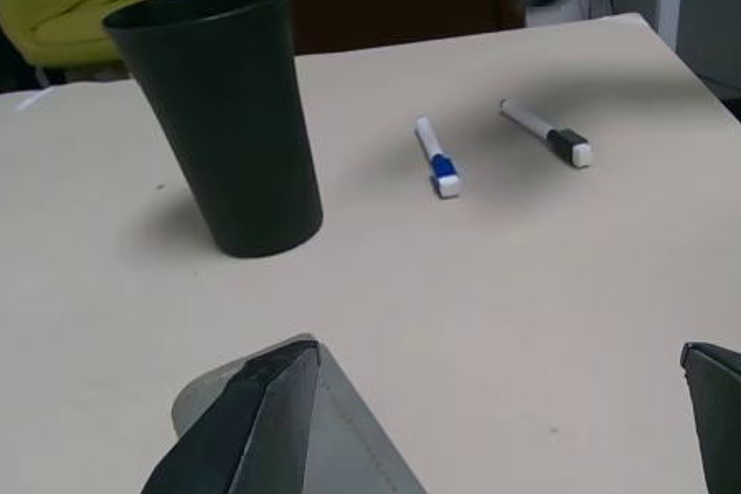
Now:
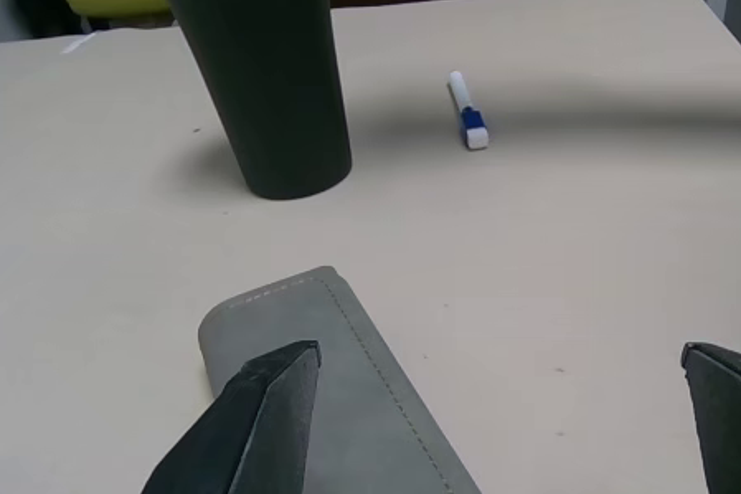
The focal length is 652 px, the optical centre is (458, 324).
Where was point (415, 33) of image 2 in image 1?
[378, 79]
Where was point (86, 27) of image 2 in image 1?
[42, 79]
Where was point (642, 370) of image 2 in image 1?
[636, 425]
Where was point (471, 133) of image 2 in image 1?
[442, 181]
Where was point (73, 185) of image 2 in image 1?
[31, 250]
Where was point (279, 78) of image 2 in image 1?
[245, 136]
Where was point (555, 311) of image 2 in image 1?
[542, 365]
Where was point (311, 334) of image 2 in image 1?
hidden
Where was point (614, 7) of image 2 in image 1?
[574, 47]
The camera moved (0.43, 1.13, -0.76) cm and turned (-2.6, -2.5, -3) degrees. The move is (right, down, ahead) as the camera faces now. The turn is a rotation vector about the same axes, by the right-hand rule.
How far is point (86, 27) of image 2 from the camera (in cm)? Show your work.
In image 1: (42, 79)
Lens distortion: small
Without the rotation = (42, 79) rotated by (2.6, 2.5, 3) degrees = (88, 31)
Disparity in y = 31 - 27 = 4 px, too small to triangulate
Depth ≈ 155.2 cm
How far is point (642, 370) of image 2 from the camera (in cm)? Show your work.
In image 1: (636, 425)
Lens distortion: small
Without the rotation = (636, 425) rotated by (2.6, 2.5, 3) degrees = (661, 406)
Disparity in y = 406 - 370 = 36 px
Pixels from centre = 406 - 324 = 82 px
Depth = (focal length × move down - pixels from centre × move ahead) / disparity = (652 × 1.13 - 82 × (-0.76)) / 36 = (736.76 - (-62.32)) / 36 = 799.08 / 36 = 22.2 cm
